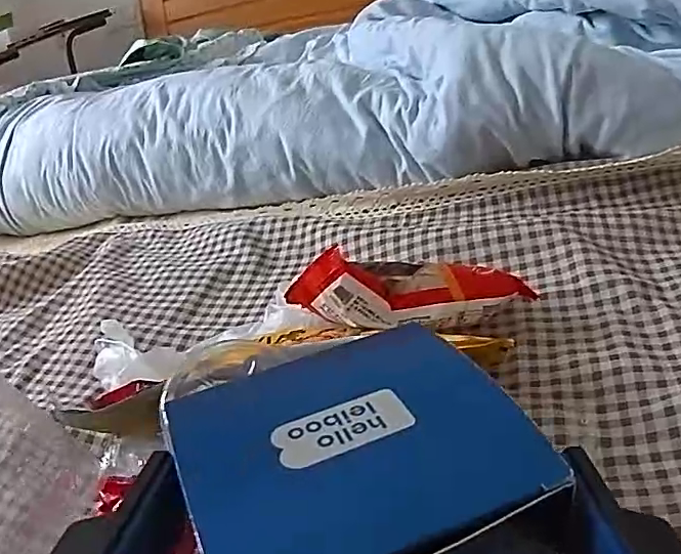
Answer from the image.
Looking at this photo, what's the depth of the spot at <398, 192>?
611 mm

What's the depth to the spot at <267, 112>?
665 mm

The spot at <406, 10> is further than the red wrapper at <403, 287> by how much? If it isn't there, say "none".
526 mm

